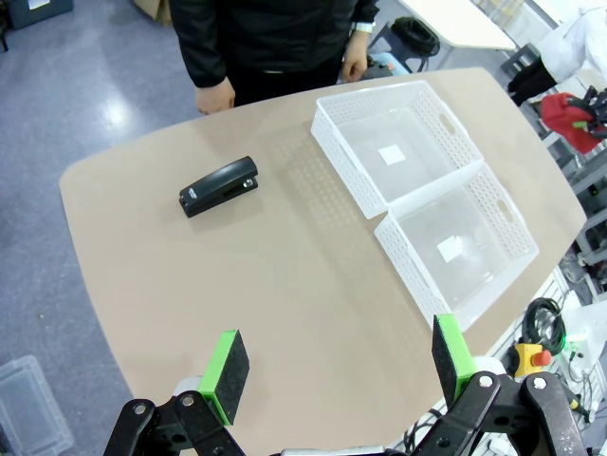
Relative to the camera, the spot at pixel (80,363) sits at a depth of 1049 mm.
The estimated depth of the spot at pixel (305,378) from the camera is 439 mm.
Comparing the spot at pixel (66,425) and the spot at pixel (480,12), the smaller distance from the camera belongs to the spot at pixel (66,425).
